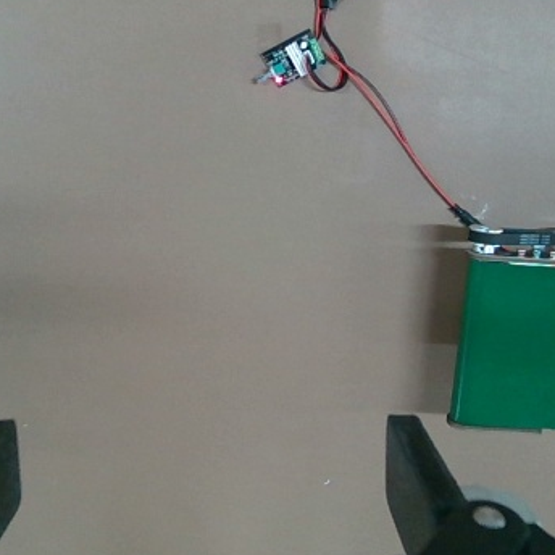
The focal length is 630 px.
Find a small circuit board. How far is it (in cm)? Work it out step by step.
Location: (299, 55)
Endpoints: (253, 79), (320, 46)
Span in the image = sqrt((320 - 253)^2 + (79 - 46)^2) = 75 px
Real span ≈ 6.7 cm
Depth = focal length * real span / span in the image = 630 * 6.7 / 75 = 56.3 cm
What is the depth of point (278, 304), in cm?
60.2
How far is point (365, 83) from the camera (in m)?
0.576
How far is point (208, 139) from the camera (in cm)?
58.0
